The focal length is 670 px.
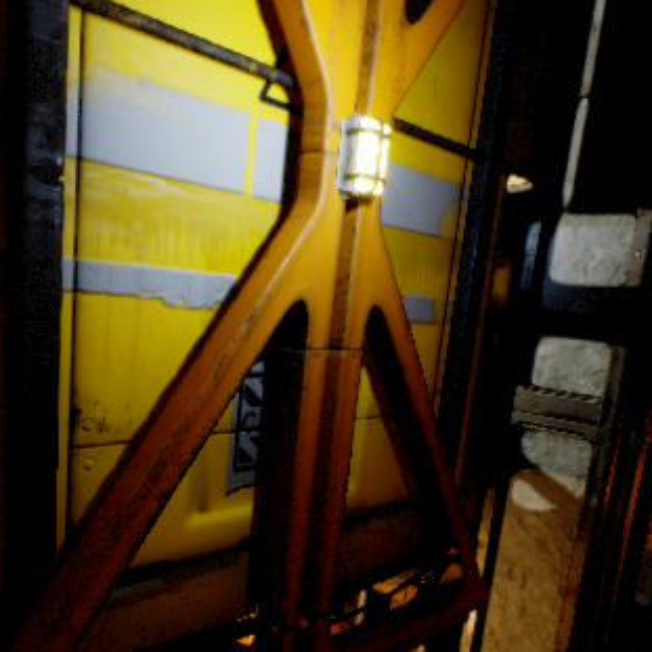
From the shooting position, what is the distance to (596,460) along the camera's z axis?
10.6 ft

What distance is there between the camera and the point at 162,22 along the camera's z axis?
1579 mm

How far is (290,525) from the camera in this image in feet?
6.15

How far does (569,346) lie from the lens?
3429 millimetres

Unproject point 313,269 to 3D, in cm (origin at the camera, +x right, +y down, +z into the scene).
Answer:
(-4, -14, 185)

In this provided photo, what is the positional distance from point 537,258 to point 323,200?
1959 mm

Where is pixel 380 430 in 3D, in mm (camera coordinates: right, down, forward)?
(188, 394, 2435)

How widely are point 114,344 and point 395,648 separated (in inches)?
63.5

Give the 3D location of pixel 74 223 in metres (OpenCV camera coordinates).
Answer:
(-0.56, -0.22, 1.48)

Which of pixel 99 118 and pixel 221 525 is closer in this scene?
pixel 99 118

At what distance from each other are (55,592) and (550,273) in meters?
2.84

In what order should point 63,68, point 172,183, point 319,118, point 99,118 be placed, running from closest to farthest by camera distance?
point 63,68 < point 99,118 < point 172,183 < point 319,118

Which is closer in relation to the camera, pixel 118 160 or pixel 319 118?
pixel 118 160

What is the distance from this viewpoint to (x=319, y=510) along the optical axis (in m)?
2.00

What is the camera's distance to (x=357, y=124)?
6.11 feet

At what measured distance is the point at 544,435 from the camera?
11.4 feet

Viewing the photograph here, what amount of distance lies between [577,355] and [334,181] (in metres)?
2.00

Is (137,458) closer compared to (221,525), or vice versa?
(137,458)

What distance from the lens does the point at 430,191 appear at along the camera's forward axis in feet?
8.20

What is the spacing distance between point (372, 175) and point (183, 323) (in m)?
0.63

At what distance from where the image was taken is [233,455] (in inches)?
74.7

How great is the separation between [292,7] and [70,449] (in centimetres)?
119

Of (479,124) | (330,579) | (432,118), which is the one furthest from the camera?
(479,124)
